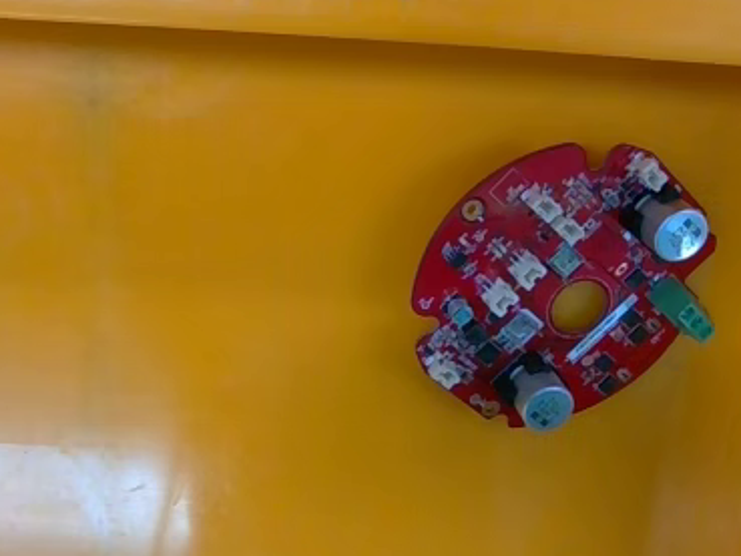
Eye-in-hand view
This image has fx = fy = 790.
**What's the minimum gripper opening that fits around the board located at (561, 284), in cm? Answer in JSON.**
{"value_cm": 9.0}

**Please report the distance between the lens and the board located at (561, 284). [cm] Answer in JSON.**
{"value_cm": 23.1}

